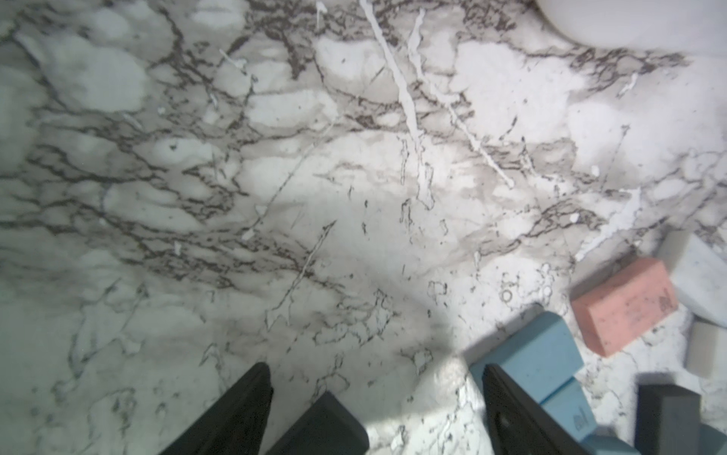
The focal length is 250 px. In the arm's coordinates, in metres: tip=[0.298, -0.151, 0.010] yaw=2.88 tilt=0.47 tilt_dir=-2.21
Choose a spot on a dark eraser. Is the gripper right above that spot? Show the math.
Dark eraser: at (667, 408)
Spot straight below the gripper: (371, 372)
Error right in the picture: about 0.137 m
Error up in the picture: about -0.028 m
Picture right, in the arm's axes = (cos(yaw), sin(yaw)) = (cos(2.88), sin(2.88)) = (-0.966, 0.259)
Picture up, in the arm's axes = (-sin(yaw), cos(yaw)) = (-0.259, -0.966)
Move = error right * picture right + error up * picture up = 0.137 * (-0.966, 0.259) + (-0.028) * (-0.259, -0.966) = (-0.125, 0.063) m
Target = tip + move = (0.298, -0.151) + (-0.125, 0.063) = (0.173, -0.088) m
Distance to move = sqrt((-0.125)^2 + 0.063^2) = 0.140 m
Lined up (within 0.02 m)? 0.140 >= 0.02, so no
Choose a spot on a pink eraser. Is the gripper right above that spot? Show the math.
Pink eraser: at (629, 304)
Spot straight below the gripper: (371, 372)
Error right in the picture: about 0.110 m
Error up in the picture: about 0.020 m
Picture right, in the arm's axes = (cos(yaw), sin(yaw)) = (cos(2.88), sin(2.88)) = (-0.966, 0.259)
Picture up, in the arm's axes = (-sin(yaw), cos(yaw)) = (-0.259, -0.966)
Move = error right * picture right + error up * picture up = 0.110 * (-0.966, 0.259) + 0.020 * (-0.259, -0.966) = (-0.111, 0.009) m
Target = tip + move = (0.298, -0.151) + (-0.111, 0.009) = (0.187, -0.142) m
Distance to move = sqrt((-0.111)^2 + 0.009^2) = 0.111 m
Lined up (within 0.02 m)? 0.111 >= 0.02, so no
